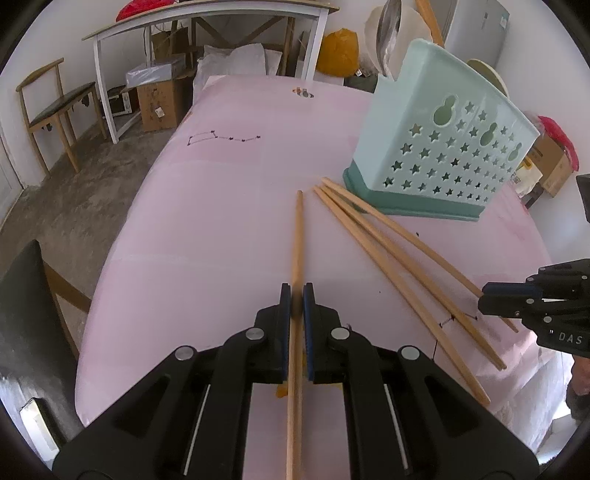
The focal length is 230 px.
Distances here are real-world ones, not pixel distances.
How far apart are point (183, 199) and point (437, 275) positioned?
211 mm

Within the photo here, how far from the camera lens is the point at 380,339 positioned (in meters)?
0.119

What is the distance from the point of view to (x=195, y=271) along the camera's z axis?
12.7 cm

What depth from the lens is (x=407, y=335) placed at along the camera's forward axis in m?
0.123

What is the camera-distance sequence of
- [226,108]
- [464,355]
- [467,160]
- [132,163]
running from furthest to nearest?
[132,163], [226,108], [467,160], [464,355]

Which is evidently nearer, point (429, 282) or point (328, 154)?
point (429, 282)

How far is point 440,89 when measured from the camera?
0.094 m

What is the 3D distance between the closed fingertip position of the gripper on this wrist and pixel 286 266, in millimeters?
20

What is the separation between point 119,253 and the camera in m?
0.124

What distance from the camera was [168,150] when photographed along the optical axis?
0.197 metres

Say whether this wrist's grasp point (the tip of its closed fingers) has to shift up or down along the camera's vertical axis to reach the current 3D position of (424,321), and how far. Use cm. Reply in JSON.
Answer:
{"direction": "down", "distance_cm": 2.4}

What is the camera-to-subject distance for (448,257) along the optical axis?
0.170m

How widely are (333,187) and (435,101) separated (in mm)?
108

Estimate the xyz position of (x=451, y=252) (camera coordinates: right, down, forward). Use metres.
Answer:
(0.144, 0.015, 0.174)

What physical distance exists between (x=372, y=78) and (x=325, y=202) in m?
1.865

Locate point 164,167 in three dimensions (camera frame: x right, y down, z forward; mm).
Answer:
(-124, -65, 179)

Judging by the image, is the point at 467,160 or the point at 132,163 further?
the point at 132,163

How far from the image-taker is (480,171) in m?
0.150

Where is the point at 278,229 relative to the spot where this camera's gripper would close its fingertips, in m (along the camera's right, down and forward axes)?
(-0.012, -0.039, 0.025)

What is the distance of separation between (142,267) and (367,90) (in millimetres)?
2003

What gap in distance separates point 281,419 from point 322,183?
0.583ft

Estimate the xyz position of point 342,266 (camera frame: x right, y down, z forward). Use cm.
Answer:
(3.0, 2.0, 14.7)

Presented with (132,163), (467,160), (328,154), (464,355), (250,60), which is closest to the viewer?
(464,355)

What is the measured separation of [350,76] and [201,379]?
6.211ft

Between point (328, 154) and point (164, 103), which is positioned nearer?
point (328, 154)

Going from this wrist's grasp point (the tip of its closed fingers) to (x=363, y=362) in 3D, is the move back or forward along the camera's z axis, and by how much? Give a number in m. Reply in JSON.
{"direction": "back", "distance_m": 0.067}

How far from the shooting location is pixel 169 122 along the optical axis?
1018 millimetres
